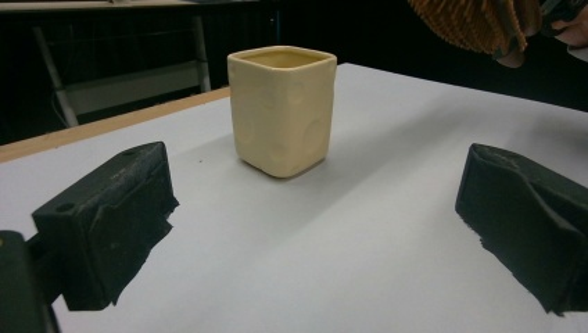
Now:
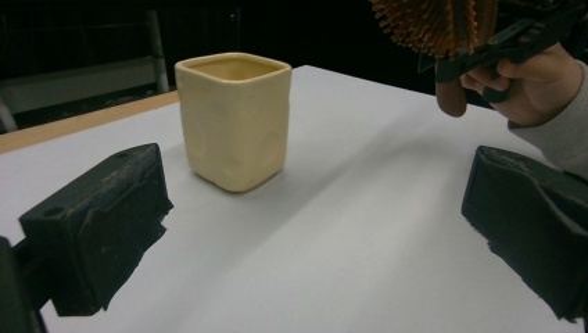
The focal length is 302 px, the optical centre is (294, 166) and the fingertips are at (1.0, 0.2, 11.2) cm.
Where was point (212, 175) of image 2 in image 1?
[259, 161]
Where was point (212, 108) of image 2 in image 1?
[262, 96]
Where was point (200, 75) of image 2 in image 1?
[251, 64]
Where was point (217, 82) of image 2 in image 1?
[266, 70]
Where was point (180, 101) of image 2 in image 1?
[231, 91]
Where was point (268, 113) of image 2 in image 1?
[313, 100]
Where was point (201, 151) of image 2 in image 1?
[249, 139]
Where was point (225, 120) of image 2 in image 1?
[272, 107]
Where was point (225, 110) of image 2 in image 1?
[273, 97]
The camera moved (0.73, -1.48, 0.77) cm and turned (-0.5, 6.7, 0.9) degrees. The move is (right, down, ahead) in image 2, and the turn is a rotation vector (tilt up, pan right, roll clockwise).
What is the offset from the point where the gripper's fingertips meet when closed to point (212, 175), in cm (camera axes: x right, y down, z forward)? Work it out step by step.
Match in image 1: (259, 161)
Lens distortion: small
With the camera's turn undone = (259, 161) rotated by (0.5, -6.7, -0.9) degrees = (222, 159)
Parallax in y = 159 - 175 = -16 px
Pixels from centre = 159 - 166 = -7 px
Depth = (focal length × move down - pixels from centre × move ahead) / parallax = (302 × (-1.48) - (-7) × 0.77) / (-16) = (-446.96 - (-5.39)) / (-16) = -441.57 / (-16) = 27.6 cm
Right of the camera = (x - centre x) × depth / focal length = (212 - 294) × 27.6 / 302 = -7.5 cm
Down from the camera = (y - centre y) × depth / focal length = (175 - 166) × 27.6 / 302 = 0.8 cm
From the fingertips = (right, down, depth) - fingertips = (-7.5, 0.8, 27.6) - (1.0, 0.2, 11.2) = (-8.5, 0.6, 16.4) cm
If I closed now, would that point be between the fingertips? no
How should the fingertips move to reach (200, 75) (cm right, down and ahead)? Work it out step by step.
Match in image 1: (251, 64)
Lens distortion: small
With the camera's turn undone = (251, 64) rotated by (0.5, -6.7, -0.9) degrees = (212, 60)
Parallax in y = 60 - 75 = -15 px
Pixels from centre = 60 - 166 = -106 px
Depth = (focal length × move down - pixels from centre × move ahead) / parallax = (302 × (-1.48) - (-106) × 0.77) / (-15) = (-446.96 - (-81.62)) / (-15) = -365.34 / (-15) = 24.4 cm
Right of the camera = (x - centre x) × depth / focal length = (200 - 294) × 24.4 / 302 = -7.6 cm
Down from the camera = (y - centre y) × depth / focal length = (75 - 166) × 24.4 / 302 = -7.4 cm
From the fingertips = (right, down, depth) - fingertips = (-7.6, -7.4, 24.4) - (1.0, 0.2, 11.2) = (-8.6, -7.6, 13.2) cm
If I closed now, would that point be between the fingertips? no
